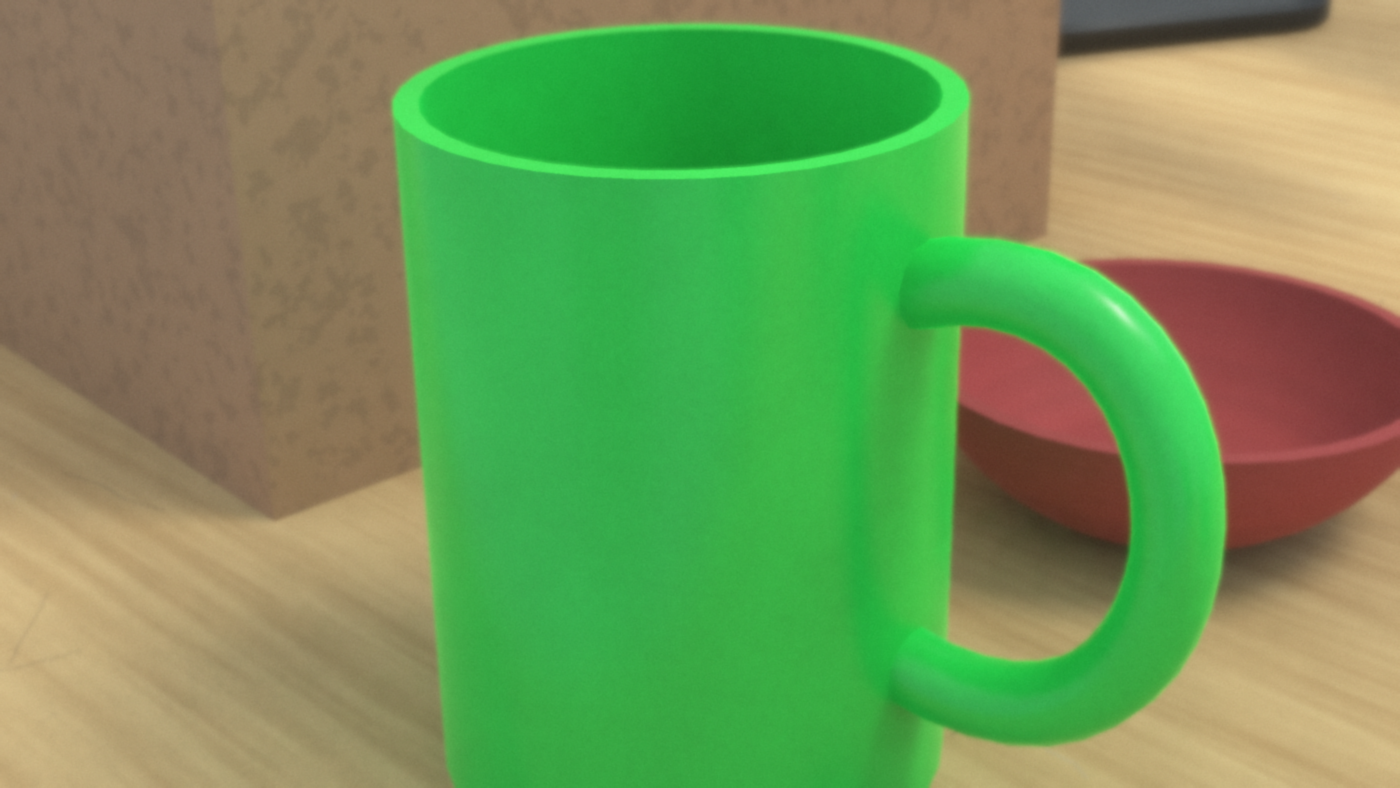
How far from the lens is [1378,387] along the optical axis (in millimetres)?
321

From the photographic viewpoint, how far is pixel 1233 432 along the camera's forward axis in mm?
337

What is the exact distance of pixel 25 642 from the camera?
0.29 m

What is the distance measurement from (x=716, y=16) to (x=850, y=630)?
0.528ft

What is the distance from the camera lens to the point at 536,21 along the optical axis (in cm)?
32.7

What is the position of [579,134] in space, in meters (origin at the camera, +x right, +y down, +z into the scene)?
(-0.016, -0.034, 0.258)

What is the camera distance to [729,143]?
0.26 meters

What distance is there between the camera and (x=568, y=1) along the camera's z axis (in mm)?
330

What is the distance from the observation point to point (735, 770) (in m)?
0.23

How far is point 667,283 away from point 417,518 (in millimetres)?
131

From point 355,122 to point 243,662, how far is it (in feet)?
0.28

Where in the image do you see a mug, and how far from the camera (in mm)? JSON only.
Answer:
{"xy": [745, 417], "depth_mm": 209}

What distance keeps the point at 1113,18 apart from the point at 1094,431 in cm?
28.4

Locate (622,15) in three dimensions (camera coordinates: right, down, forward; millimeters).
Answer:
(-13, -66, 339)

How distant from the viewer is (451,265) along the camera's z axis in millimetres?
213

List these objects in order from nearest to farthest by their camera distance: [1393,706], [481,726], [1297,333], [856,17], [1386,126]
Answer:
[481,726], [1393,706], [1297,333], [856,17], [1386,126]

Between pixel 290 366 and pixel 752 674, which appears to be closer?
pixel 752 674
